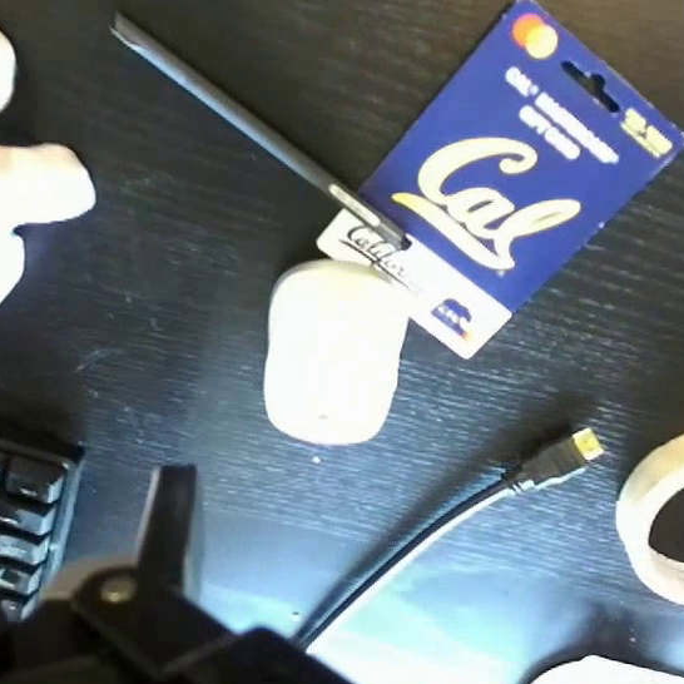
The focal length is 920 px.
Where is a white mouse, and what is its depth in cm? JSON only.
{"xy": [342, 312], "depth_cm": 40.4}
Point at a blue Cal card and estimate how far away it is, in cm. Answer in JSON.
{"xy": [525, 155], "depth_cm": 38.9}
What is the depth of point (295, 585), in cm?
51.5
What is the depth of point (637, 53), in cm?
36.9
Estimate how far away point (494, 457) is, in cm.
46.6
